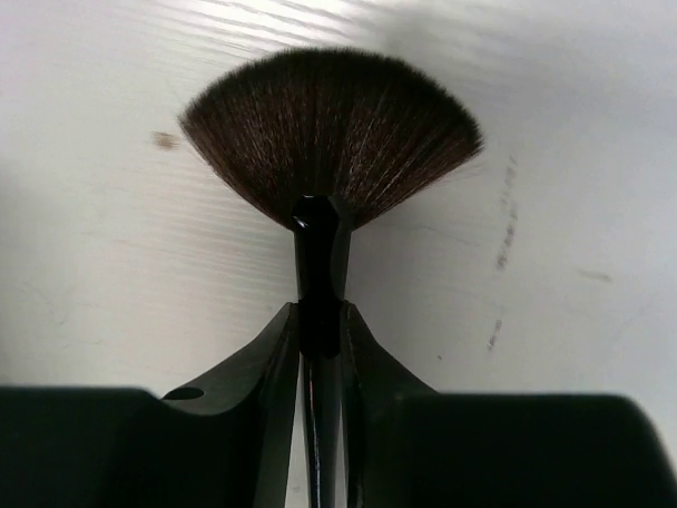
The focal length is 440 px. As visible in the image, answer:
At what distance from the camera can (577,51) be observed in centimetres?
11.7

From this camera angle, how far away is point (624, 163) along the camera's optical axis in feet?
0.416

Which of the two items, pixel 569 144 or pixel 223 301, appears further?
pixel 223 301

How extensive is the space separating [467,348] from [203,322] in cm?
9.8

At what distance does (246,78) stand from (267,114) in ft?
0.037

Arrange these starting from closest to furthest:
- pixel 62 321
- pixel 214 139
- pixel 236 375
pixel 236 375
pixel 214 139
pixel 62 321

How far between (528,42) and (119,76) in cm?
11.7

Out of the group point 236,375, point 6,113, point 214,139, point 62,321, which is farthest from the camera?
point 62,321

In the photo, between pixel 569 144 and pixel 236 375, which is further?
pixel 569 144

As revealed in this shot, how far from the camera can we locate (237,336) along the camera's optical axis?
16.5 cm

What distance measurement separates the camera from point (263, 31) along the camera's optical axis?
0.122 metres

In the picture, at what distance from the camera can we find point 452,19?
0.116m

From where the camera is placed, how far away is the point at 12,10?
0.126 metres

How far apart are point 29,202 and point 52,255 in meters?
0.020

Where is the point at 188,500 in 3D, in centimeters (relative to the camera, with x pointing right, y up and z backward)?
(-1.6, -2.7, -4.6)

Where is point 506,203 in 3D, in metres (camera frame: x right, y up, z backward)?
(0.052, 0.016, -0.135)

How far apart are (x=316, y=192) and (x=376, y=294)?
2.00 inches

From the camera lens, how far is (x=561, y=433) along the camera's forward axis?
0.104ft

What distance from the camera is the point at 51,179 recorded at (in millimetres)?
146

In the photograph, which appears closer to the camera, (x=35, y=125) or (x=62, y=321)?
(x=35, y=125)

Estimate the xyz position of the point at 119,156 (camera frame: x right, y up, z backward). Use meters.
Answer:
(-0.070, 0.031, -0.140)

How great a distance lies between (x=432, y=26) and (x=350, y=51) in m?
0.023

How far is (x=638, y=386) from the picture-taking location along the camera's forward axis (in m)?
0.158
